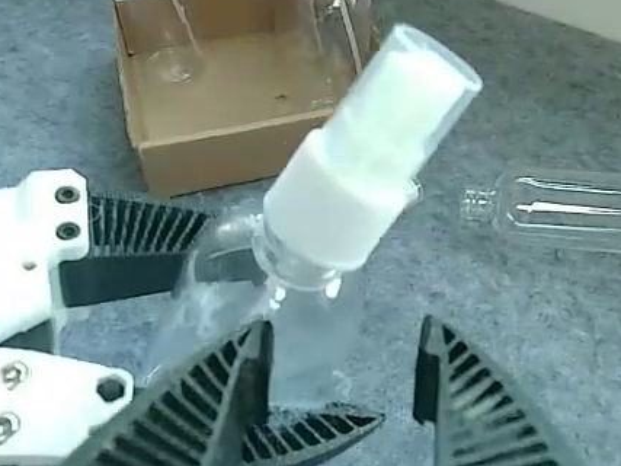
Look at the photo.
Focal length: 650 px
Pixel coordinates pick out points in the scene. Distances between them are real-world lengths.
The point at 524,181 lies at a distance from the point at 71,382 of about 30 centimeters.
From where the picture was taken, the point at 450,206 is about 36 centimeters away.
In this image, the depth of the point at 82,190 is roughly 16 centimeters.
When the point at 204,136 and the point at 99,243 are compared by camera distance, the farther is the point at 204,136.
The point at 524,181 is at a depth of 37 centimeters.
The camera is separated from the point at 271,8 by 45 centimeters.
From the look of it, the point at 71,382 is 13 centimeters from the camera.
